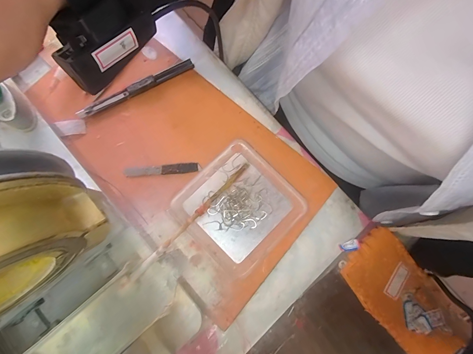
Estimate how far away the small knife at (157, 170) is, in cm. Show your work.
Edges: (123, 172), (200, 167)
True span across the view ≈ 8.3 cm
Span in the image = sqrt((200 - 123)^2 + (172 - 167)^2) = 77 px
Focal length ≈ 270 px
Depth = focal length * true span / span in the image = 270 * 8.3 / 77 = 29.1 cm
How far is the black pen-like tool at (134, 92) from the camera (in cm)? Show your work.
Edges: (78, 116), (192, 61)
True span across the view ≈ 13.9 cm
Span in the image = sqrt((192 - 78)^2 + (116 - 61)^2) = 127 px
Depth = focal length * true span / span in the image = 270 * 13.9 / 127 = 29.6 cm
